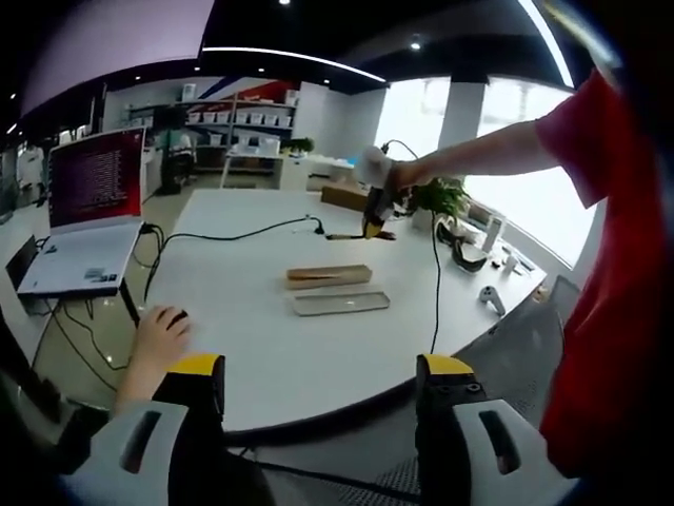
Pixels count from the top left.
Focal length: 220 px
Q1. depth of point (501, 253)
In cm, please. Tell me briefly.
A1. 117.7 centimeters.

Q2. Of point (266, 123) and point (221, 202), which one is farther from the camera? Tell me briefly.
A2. Point (266, 123), I'd say.

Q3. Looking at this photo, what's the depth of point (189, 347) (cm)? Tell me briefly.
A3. Close to 31.3 centimeters.

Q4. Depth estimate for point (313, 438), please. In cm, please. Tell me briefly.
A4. Maybe 25.4 centimeters.

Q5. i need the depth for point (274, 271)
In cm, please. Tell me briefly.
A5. The camera is 56.7 centimeters from point (274, 271).

